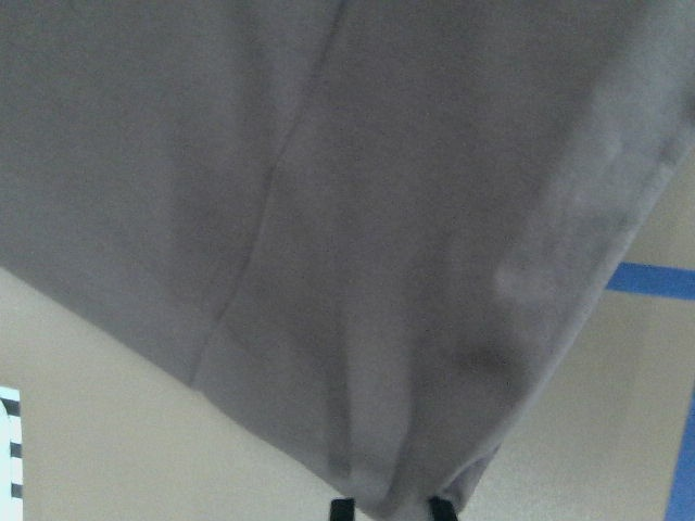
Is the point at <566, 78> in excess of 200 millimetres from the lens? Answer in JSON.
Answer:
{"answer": false}
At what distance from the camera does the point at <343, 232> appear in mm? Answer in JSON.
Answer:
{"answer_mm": 176}
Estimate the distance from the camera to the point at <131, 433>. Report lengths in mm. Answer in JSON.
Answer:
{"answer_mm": 200}
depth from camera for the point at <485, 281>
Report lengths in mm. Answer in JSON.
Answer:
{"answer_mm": 164}
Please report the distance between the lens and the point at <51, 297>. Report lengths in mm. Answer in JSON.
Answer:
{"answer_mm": 198}
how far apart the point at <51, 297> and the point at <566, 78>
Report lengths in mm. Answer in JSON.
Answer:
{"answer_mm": 203}
